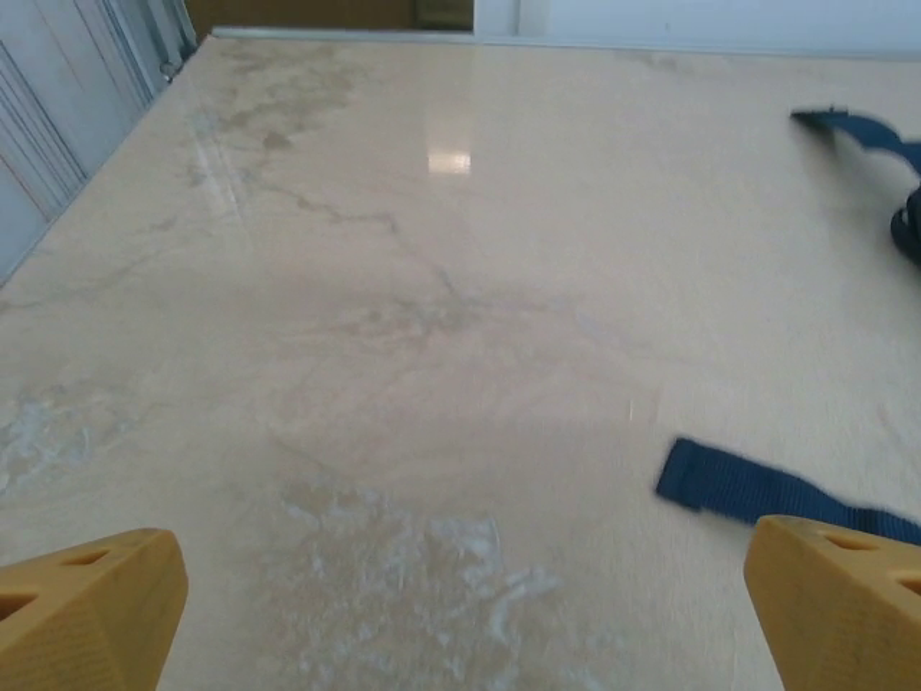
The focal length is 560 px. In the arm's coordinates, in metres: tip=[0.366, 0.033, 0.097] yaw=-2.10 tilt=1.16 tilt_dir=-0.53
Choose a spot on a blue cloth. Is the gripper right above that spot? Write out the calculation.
Blue cloth: pixel (701, 478)
Where the gripper would land: (459, 653)
Gap right in the image ≈ 0.081 m
Gap up in the image ≈ 0.052 m
Image right, in the arm's axes = (cos(yaw), sin(yaw)) = (cos(-2.10), sin(-2.10)) = (-0.505, -0.863)
Image up, in the arm's axes = (-sin(yaw), cos(yaw)) = (0.863, -0.505)
Move = gap right · image right + gap up · image up = 0.081 · (-0.505, -0.863) + 0.052 · (0.863, -0.505) = (0.004, -0.096) m
Goal = tip + move = (0.366, 0.033) + (0.004, -0.096) = (0.370, -0.063) m
Distance to move = √(0.004² + (-0.096)²) = 0.096 m
Lined up (within 0.02 m)? 0.096 ≥ 0.02, so no
